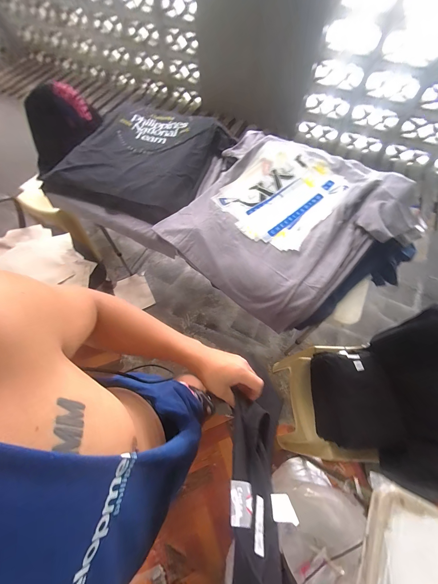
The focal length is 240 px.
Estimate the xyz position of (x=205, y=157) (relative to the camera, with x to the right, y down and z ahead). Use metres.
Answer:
(-0.057, -0.565, 1.001)

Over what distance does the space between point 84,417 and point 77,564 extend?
96mm

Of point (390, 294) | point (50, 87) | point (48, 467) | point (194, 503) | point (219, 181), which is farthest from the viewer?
point (390, 294)

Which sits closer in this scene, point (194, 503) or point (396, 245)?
point (396, 245)

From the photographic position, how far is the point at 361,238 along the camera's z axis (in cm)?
75.2

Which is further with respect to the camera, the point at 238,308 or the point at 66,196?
the point at 238,308

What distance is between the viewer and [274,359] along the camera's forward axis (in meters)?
1.45

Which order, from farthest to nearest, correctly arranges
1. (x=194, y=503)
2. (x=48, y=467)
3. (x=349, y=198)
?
(x=194, y=503)
(x=349, y=198)
(x=48, y=467)

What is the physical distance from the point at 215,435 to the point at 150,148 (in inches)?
55.79

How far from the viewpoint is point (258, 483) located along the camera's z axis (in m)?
0.31

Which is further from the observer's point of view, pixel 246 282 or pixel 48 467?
pixel 246 282

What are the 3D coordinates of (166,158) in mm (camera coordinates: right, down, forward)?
(-220, -564, 1006)

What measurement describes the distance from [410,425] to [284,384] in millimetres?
653

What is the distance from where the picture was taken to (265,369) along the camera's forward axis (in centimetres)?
143.8

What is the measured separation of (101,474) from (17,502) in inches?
2.36

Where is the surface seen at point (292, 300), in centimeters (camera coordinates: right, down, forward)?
(21.4, 2.6, 69.6)

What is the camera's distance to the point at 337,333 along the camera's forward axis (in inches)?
58.51

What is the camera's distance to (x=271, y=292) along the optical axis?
2.311 feet

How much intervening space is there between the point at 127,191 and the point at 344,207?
30.67 inches

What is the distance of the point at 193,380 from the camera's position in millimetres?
995

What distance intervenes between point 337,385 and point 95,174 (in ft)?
4.02

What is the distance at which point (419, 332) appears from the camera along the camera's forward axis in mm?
808

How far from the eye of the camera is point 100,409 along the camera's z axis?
0.21m
